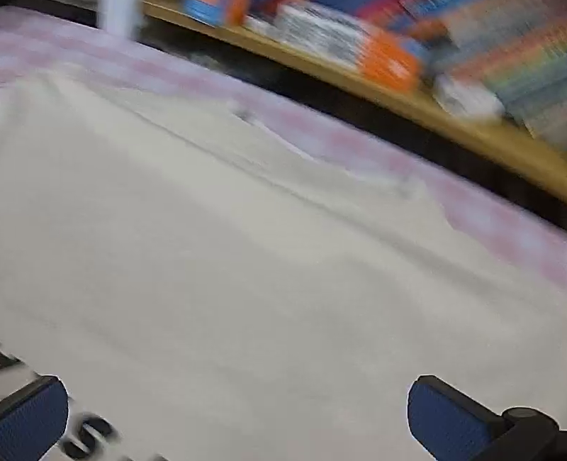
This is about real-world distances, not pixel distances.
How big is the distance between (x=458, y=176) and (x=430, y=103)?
0.259 feet

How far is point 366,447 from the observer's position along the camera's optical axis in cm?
24.9

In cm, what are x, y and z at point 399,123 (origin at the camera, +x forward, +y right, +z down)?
(54.2, 12.3, -11.2)

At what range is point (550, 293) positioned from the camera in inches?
15.28

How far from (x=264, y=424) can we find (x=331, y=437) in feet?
0.114

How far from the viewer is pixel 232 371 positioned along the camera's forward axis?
26.6 cm

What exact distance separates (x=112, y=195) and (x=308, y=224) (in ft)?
0.451

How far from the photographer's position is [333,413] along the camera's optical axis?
261mm

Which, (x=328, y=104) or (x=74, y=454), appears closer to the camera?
(x=74, y=454)

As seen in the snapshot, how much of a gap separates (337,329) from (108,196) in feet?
0.573

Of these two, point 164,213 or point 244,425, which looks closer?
point 244,425

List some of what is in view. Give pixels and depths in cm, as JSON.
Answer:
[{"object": "cream shirt", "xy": [183, 237], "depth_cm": 33.3}]

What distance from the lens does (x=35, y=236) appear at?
0.303 m

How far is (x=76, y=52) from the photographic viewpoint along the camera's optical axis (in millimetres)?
502

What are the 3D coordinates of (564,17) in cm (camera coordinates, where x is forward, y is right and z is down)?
(44.5, 28.4, -21.3)

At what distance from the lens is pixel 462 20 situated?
0.491 metres

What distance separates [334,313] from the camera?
315mm

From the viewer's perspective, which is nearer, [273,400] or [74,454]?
[74,454]
